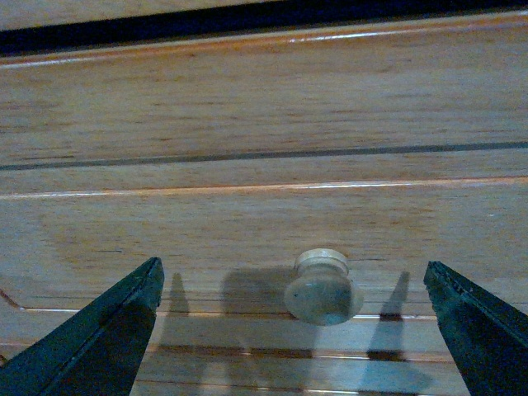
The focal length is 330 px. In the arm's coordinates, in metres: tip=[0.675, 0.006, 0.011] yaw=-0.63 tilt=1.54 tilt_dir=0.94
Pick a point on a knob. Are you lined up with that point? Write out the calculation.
Knob: pixel (322, 291)
Where the gripper would land if it went straight down: (292, 271)
Error right in the image ≈ 0.009 m
Error up in the image ≈ 0.001 m
Image right, in the arm's axes = (cos(yaw), sin(yaw)) = (cos(-0.63), sin(-0.63)) = (0.808, -0.589)
Image up, in the arm's axes = (-sin(yaw), cos(yaw)) = (0.589, 0.808)
Move = error right × image right + error up × image up = 0.009 × (0.808, -0.589) + 0.001 × (0.589, 0.808) = (0.008, -0.004) m
Target = tip + move = (0.675, 0.006) + (0.008, -0.004) = (0.683, 0.002) m
Length of the move = √(0.008² + (-0.004)²) = 0.009 m
Lined up (within 0.02 m)? 0.009 < 0.02, so yes
